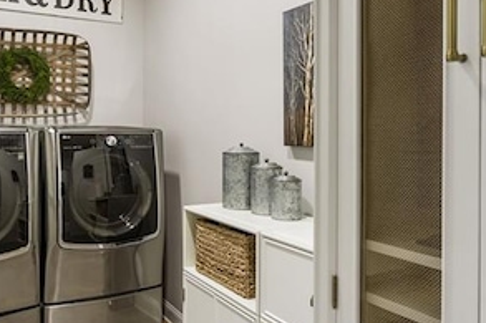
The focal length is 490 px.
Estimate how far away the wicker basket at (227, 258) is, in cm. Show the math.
Endpoints: (196, 218), (254, 297)
Physical size ≈ 40.6 cm
Size in pixels = √((254 - 196)² + (297 - 218)²) = 98 px
Depth = focal length × physical size / size in pixels = 490 × 40.6 / 98 = 203.0 cm
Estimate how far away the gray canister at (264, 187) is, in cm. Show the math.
Endpoints: (269, 160), (253, 213)
Physical size ≈ 24.3 cm
Size in pixels = √((269 - 253)² + (213 - 160)²) = 55 px
Depth = focal length × physical size / size in pixels = 490 × 24.3 / 55 = 216.5 cm
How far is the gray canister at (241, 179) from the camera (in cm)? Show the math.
Endpoints: (240, 143), (239, 210)
Physical size ≈ 30.6 cm
Size in pixels = √((240 - 239)² + (210 - 143)²) = 67 px
Depth = focal length × physical size / size in pixels = 490 × 30.6 / 67 = 223.8 cm
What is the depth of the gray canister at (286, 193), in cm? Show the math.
Endpoints: (285, 171), (285, 221)
Physical size ≈ 20.2 cm
Size in pixels = 221 - 171 = 50 px
Depth = focal length × physical size / size in pixels = 490 × 20.2 / 50 = 198.0 cm
